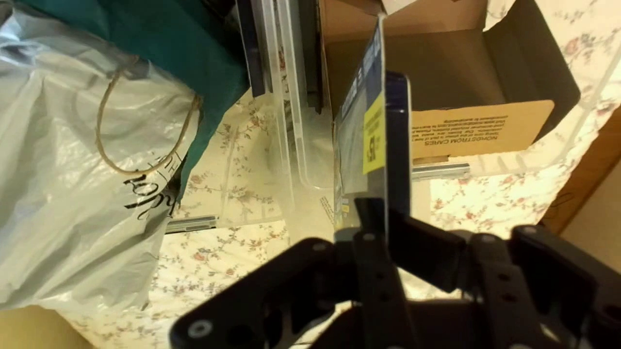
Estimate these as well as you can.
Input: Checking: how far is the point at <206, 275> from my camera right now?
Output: 107.2 cm
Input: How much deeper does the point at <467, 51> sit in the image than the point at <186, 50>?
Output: 25.1 cm
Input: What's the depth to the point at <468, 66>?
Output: 58.3 cm
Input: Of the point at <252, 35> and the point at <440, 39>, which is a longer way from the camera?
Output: The point at <440, 39>
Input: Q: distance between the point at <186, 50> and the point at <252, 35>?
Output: 12.7 cm
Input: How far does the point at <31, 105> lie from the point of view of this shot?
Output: 28.6 cm
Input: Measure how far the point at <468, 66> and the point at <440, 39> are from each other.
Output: 6.9 cm
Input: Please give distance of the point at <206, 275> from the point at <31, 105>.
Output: 86.8 cm
